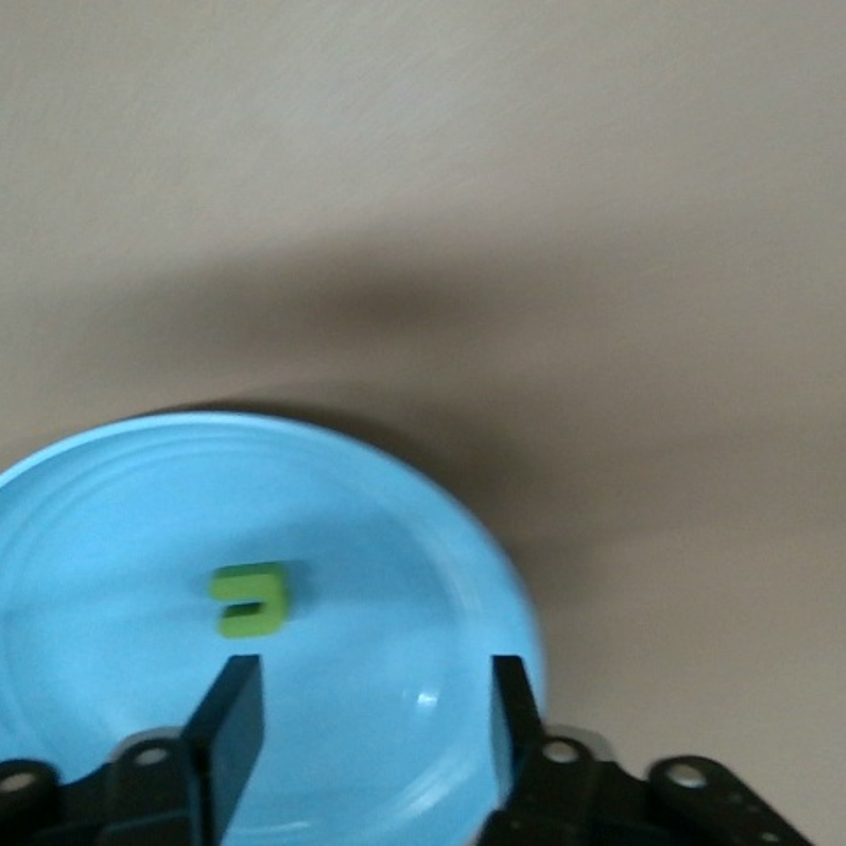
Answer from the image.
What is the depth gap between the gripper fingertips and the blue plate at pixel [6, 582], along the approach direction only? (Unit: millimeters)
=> 48
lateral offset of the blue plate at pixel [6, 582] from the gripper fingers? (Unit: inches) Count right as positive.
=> -4.7
